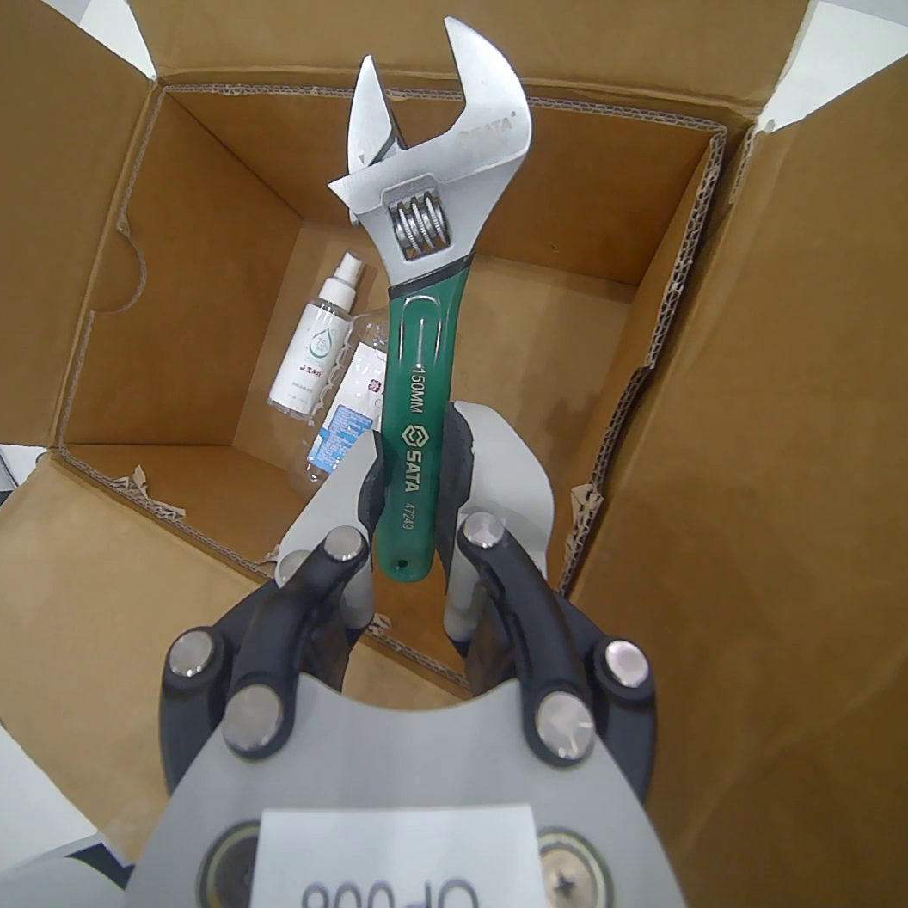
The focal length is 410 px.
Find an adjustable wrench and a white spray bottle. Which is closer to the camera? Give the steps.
Adjustable wrench: pixel (421, 285), depth ≈ 10.7 cm
White spray bottle: pixel (313, 345), depth ≈ 32.0 cm
Comparison: 10.7 < 32.0
Closer: adjustable wrench
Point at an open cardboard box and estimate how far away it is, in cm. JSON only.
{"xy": [29, 214], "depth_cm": 20.1}
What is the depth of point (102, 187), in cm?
22.5
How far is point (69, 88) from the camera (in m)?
0.20
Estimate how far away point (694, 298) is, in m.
0.14
